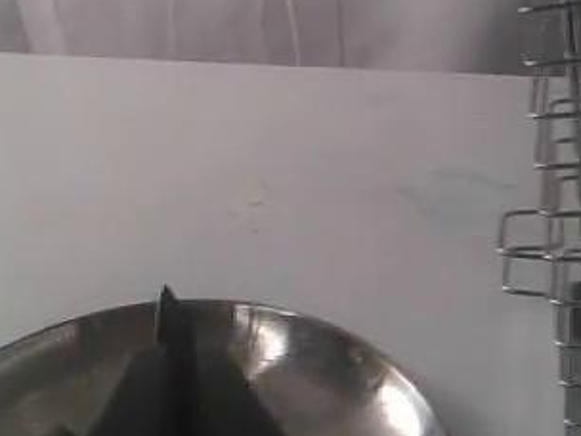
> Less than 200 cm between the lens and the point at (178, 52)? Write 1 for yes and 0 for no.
1
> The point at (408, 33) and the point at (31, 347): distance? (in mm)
516 mm
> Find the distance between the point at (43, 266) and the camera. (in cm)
58.9 cm
